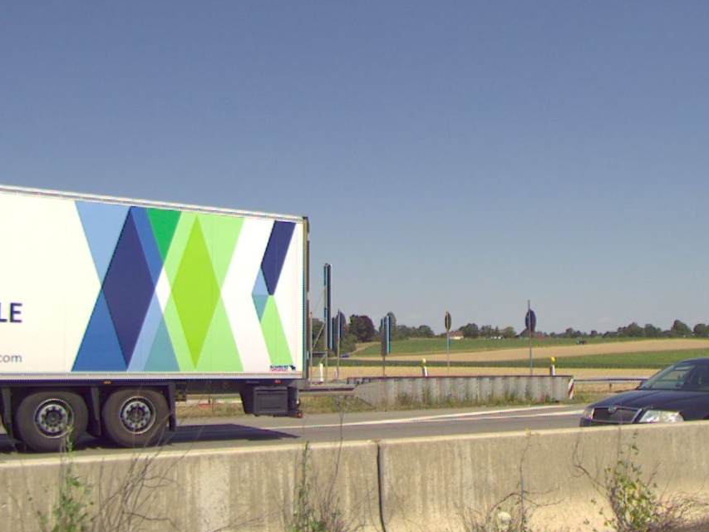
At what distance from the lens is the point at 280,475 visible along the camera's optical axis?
494 centimetres

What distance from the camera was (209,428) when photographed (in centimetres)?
1583

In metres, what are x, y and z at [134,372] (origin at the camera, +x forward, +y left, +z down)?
(13.47, 3.62, 1.69)

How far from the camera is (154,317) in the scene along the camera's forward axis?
1378 centimetres

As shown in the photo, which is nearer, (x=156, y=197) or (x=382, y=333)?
(x=156, y=197)

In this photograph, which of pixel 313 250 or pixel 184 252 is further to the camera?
pixel 313 250

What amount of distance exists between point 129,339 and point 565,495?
363 inches

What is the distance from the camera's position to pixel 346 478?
5.11 metres

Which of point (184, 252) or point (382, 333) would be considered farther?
point (382, 333)

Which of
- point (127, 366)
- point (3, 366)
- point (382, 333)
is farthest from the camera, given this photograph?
point (382, 333)

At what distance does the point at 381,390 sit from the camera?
24.3 metres

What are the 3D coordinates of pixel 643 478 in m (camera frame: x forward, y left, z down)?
(5.89, -2.14, 1.50)

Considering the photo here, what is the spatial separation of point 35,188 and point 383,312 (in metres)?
23.9

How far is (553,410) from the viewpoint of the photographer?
19.9 m

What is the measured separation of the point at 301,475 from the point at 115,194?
986 centimetres

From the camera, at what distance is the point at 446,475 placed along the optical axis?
5588mm

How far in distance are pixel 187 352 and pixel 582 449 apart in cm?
908

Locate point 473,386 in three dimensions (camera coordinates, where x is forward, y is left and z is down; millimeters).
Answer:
(25876, -3794, 3695)

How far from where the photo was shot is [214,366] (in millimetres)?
14205

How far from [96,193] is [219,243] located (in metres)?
2.18

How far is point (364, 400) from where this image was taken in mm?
23739

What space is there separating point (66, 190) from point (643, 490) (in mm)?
10420

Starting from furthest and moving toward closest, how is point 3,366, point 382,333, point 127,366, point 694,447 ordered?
point 382,333 > point 127,366 > point 3,366 > point 694,447
